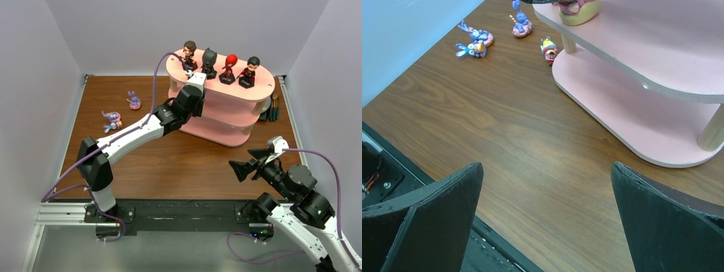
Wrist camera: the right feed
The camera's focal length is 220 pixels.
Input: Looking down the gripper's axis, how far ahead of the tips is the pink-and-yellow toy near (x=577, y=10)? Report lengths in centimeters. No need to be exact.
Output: 25cm
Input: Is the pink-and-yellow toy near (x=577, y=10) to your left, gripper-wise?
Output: no
